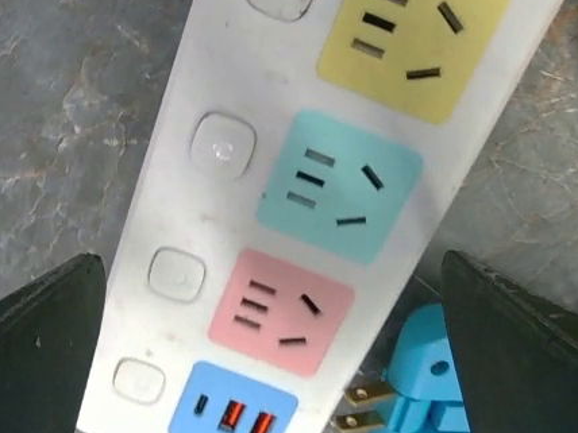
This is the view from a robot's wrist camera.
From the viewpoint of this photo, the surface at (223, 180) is 150 millimetres away.
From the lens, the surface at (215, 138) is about 144 millimetres away.
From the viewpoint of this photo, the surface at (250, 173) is 149 millimetres away.
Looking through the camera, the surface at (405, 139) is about 141 millimetres away.
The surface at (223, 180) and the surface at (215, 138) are 11 millimetres apart.
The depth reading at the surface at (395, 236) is 154 millimetres.
